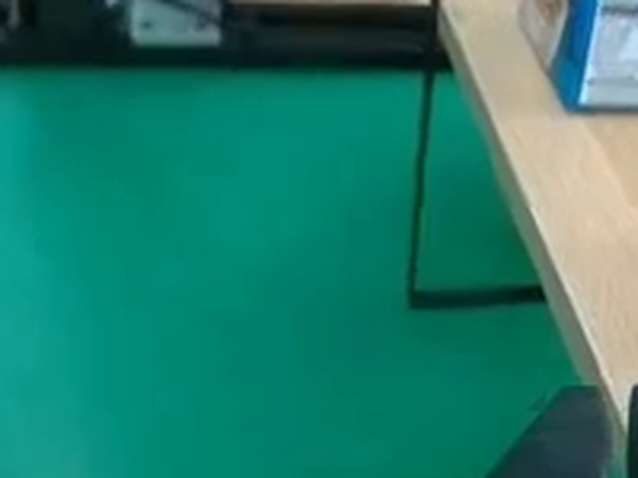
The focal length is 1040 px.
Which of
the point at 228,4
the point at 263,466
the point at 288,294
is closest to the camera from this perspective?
the point at 263,466

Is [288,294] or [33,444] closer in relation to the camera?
[33,444]

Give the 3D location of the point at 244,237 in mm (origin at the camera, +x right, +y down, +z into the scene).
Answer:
(-32, -1, 505)

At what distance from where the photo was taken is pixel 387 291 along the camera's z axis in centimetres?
47.4

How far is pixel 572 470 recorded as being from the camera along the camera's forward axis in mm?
80

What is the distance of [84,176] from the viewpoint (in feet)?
1.790

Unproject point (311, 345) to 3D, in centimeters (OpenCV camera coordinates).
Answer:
(-0.1, 4.5, 44.3)

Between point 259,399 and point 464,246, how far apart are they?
138mm

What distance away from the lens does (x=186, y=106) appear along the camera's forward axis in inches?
23.97

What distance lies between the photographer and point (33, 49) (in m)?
0.634

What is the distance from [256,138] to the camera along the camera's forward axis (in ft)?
1.906

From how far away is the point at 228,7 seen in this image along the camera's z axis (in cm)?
66.5

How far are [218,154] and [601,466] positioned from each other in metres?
0.495

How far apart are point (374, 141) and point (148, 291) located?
6.65 inches

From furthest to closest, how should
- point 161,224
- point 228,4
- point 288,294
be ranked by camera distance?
1. point 228,4
2. point 161,224
3. point 288,294

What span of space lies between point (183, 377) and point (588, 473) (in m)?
0.355

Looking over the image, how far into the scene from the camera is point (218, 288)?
0.472m

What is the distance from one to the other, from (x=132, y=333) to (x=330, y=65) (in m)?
0.259

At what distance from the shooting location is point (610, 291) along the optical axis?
0.240 m

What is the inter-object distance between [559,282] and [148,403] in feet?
0.705

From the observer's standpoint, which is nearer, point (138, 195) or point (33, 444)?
point (33, 444)

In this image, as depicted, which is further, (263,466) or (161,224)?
(161,224)

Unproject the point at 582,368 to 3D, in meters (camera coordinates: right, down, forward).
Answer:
(0.059, 0.029, 0.227)
